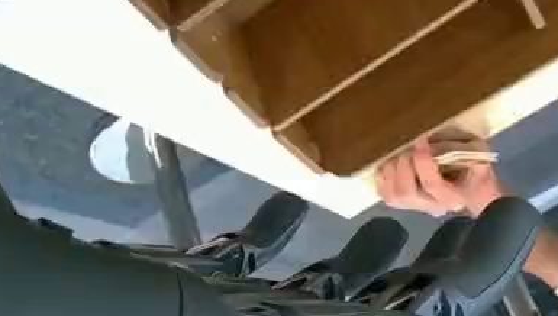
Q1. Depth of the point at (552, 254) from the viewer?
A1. roughly 752 mm

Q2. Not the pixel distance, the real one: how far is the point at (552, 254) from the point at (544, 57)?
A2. roughly 618 mm

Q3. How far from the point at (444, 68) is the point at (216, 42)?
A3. roughly 85 mm

